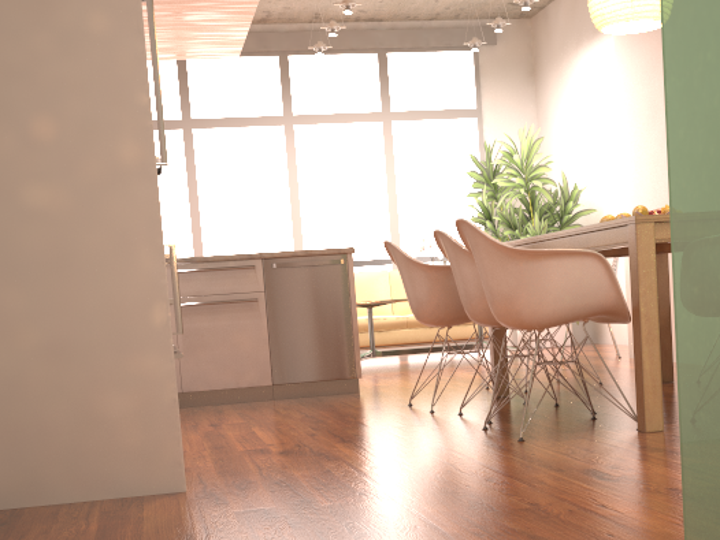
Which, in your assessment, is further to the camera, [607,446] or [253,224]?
[253,224]

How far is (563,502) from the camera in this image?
3137 mm

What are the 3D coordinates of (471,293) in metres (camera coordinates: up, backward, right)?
(-0.10, -5.35, 0.49)

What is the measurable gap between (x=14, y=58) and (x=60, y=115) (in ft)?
0.69

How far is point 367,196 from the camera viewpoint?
41.9 feet

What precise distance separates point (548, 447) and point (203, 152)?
8715 mm

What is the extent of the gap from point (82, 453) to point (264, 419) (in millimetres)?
2434

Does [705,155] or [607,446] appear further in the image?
[607,446]

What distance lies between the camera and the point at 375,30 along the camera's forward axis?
12796 millimetres

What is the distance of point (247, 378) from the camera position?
24.2 ft

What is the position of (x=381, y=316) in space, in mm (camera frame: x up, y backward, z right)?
(-421, -10873, 191)

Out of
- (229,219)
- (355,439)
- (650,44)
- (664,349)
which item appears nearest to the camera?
(355,439)

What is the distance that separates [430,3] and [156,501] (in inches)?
363

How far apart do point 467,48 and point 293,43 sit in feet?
5.98

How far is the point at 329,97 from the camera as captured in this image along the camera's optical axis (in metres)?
12.7

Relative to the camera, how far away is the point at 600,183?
1139 cm

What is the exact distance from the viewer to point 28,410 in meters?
3.77

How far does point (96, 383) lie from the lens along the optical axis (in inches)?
150

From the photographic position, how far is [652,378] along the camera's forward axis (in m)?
4.48

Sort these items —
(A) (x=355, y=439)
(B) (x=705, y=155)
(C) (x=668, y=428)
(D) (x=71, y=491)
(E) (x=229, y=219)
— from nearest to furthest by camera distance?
(B) (x=705, y=155) < (D) (x=71, y=491) < (C) (x=668, y=428) < (A) (x=355, y=439) < (E) (x=229, y=219)

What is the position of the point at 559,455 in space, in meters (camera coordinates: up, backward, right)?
(-0.63, -4.03, 0.67)

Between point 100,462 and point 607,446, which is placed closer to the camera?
point 100,462

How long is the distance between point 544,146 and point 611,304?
8.50 m
